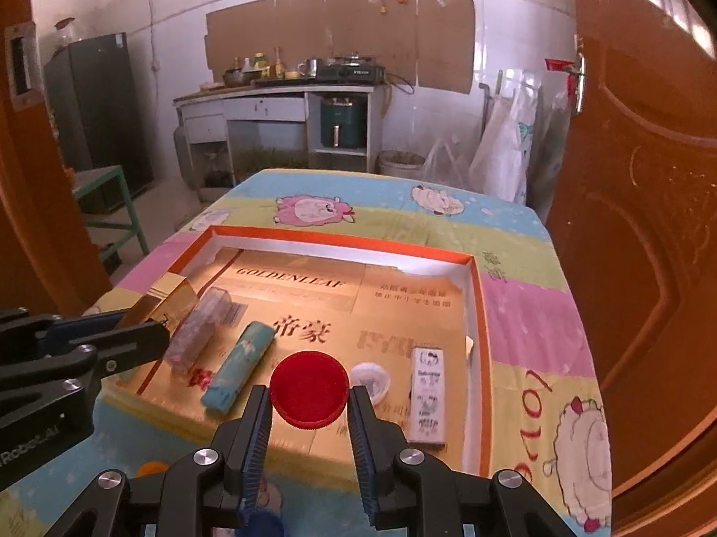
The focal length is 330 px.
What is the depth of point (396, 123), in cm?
168.1
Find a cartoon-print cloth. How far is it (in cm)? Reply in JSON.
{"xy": [518, 287], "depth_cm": 31.2}
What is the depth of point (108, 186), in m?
2.075
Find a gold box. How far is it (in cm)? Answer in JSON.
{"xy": [171, 293], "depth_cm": 15.2}
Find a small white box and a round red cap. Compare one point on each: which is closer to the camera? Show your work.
Small white box: at (429, 395), depth: about 21.0 cm
Round red cap: at (309, 385), depth: about 12.3 cm
Compare the depths: 12.3 < 21.0
Answer: round red cap
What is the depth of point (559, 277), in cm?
32.5
